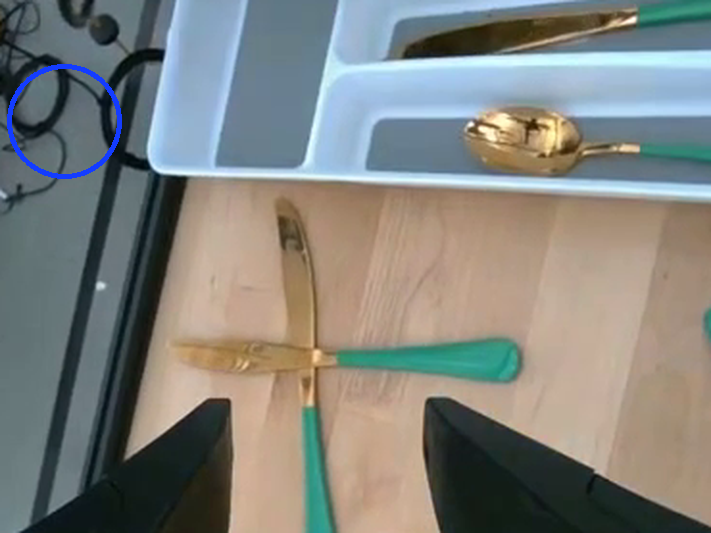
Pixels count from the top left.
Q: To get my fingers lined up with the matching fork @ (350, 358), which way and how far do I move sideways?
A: My estimate is 0.032 m right.
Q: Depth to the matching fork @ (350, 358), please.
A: Close to 0.358 m.
